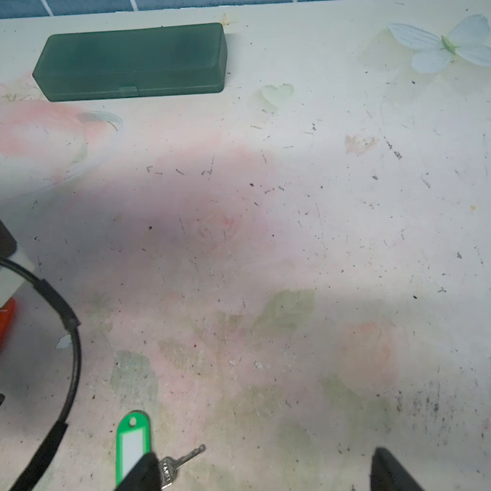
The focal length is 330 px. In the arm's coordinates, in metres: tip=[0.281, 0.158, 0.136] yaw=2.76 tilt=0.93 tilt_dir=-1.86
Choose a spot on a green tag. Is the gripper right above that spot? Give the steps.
Green tag: pixel (133, 441)
Where the gripper would land: (281, 459)
Gap right in the image ~ -0.096 m
Gap up in the image ~ 0.010 m
Image right, in the arm's axes = (cos(yaw), sin(yaw)) = (cos(2.76), sin(2.76)) = (-0.928, 0.372)
Image up, in the arm's axes = (-sin(yaw), cos(yaw)) = (-0.372, -0.928)
Move = gap right * image right + gap up * image up = -0.096 * (-0.928, 0.372) + 0.010 * (-0.372, -0.928) = (0.085, -0.045) m
Target = tip + move = (0.281, 0.158) + (0.085, -0.045) = (0.366, 0.113) m
Distance to move = sqrt(0.085**2 + (-0.045)**2) = 0.096 m
Lined up (within 0.02 m)? 0.096 >= 0.02, so no
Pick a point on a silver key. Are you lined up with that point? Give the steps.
Silver key: pixel (169, 465)
Where the gripper would land: (281, 459)
Gap right in the image ~ -0.070 m
Gap up in the image ~ -0.003 m
Image right, in the arm's axes = (cos(yaw), sin(yaw)) = (cos(2.76), sin(2.76)) = (-0.928, 0.372)
Image up, in the arm's axes = (-sin(yaw), cos(yaw)) = (-0.372, -0.928)
Move = gap right * image right + gap up * image up = -0.070 * (-0.928, 0.372) + (-0.003) * (-0.372, -0.928) = (0.066, -0.023) m
Target = tip + move = (0.281, 0.158) + (0.066, -0.023) = (0.347, 0.135) m
Distance to move = sqrt(0.066**2 + (-0.023)**2) = 0.070 m
Lined up (within 0.02 m)? 0.070 >= 0.02, so no
